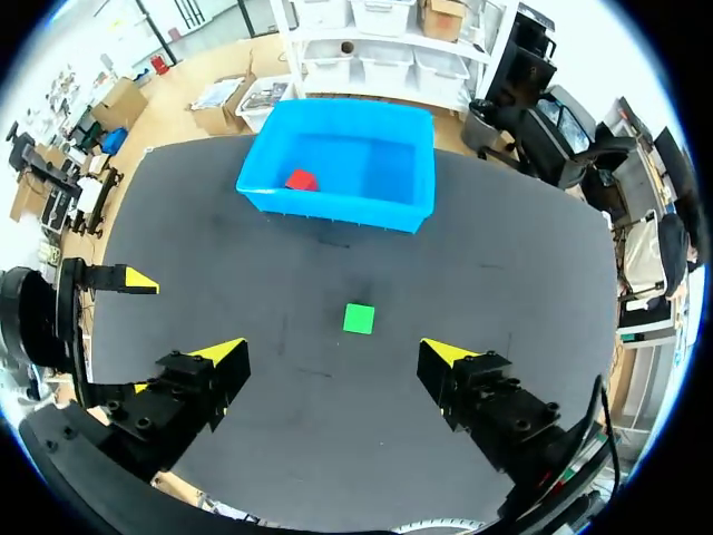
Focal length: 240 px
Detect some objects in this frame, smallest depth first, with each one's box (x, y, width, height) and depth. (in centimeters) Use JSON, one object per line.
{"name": "green cube", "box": [343, 303, 31, 31], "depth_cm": 24.1}
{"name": "red cube", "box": [285, 169, 34, 22], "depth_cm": 28.7}
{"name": "blue plastic bin", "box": [236, 99, 200, 134], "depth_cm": 31.9}
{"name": "gray trash can", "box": [461, 103, 38, 50], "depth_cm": 101.0}
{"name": "white shelf", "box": [303, 61, 167, 50], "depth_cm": 111.7}
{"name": "cardboard box", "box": [188, 68, 68, 68], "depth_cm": 115.0}
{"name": "white plastic bin", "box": [235, 75, 60, 59], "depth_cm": 116.1}

